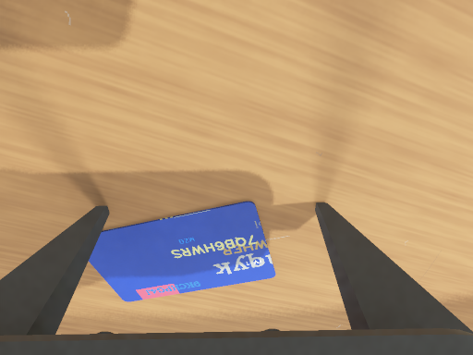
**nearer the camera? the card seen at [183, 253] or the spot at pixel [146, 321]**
The closer one is the card seen at [183, 253].

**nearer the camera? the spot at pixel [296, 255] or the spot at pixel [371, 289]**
The closer one is the spot at pixel [371, 289].

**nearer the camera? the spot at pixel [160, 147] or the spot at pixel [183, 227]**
The closer one is the spot at pixel [160, 147].

